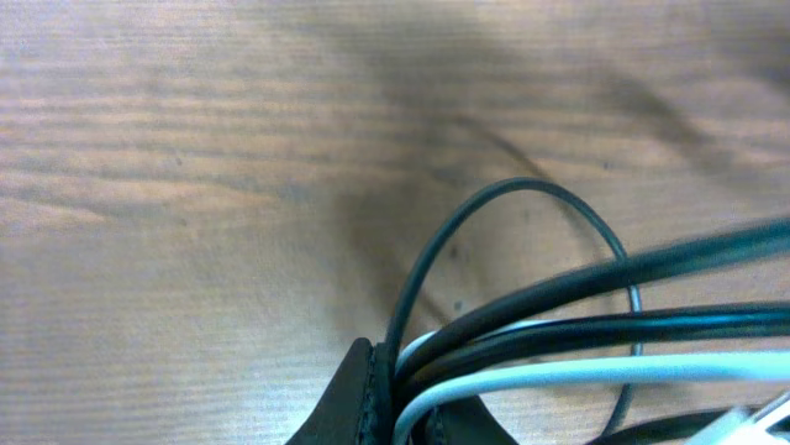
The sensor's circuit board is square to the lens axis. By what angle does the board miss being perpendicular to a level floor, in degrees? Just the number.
78
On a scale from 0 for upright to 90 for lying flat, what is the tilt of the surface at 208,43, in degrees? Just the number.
90
